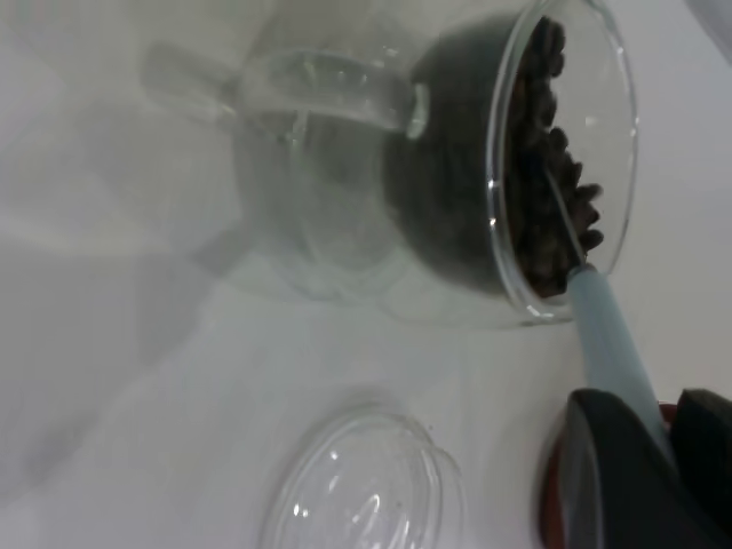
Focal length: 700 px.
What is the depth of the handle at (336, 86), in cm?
22.6
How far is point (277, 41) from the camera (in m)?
0.213
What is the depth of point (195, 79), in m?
0.192
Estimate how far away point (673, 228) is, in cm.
49.9
